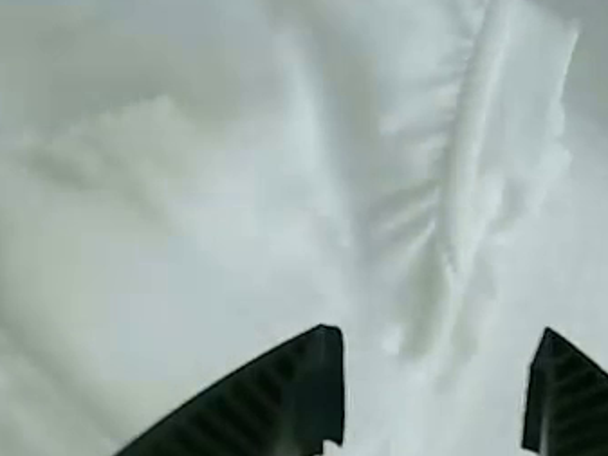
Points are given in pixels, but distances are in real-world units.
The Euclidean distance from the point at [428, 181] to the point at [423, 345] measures 46 mm.
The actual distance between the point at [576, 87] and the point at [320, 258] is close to 93 mm.
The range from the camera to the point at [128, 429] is 209 mm.
